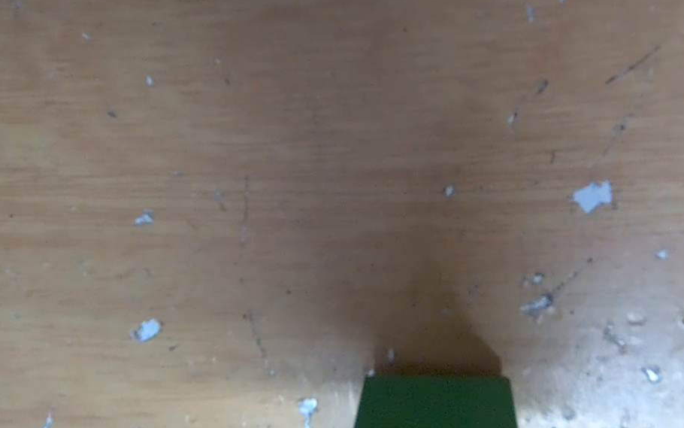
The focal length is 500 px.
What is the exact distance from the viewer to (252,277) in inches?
4.46

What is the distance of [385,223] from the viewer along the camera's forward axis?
0.10 metres

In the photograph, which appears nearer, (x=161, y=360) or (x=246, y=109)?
(x=246, y=109)

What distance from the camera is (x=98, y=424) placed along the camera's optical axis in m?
0.13

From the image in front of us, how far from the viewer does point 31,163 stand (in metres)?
0.12

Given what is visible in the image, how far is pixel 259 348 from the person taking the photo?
0.386 ft

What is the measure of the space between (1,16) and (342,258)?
3.16 inches

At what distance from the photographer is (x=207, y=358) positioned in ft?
0.40

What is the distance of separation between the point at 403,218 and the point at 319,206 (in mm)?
17

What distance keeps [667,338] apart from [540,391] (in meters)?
0.03

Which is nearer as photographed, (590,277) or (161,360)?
(590,277)

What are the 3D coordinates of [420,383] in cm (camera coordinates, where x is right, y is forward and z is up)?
(1.7, 10.3, -3.3)

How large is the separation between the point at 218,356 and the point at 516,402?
0.07 metres

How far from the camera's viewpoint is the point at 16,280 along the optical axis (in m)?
0.13

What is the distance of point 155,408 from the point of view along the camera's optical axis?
0.13 m

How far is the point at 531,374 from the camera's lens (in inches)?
4.12

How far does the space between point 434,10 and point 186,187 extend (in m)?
0.06

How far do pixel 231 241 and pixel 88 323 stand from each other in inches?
1.61

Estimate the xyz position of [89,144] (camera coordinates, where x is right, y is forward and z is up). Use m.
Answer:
(-0.050, 0.114, 0.013)

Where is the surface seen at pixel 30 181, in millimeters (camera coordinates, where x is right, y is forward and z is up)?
(-65, 119, 6)

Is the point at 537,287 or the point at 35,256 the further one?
the point at 35,256
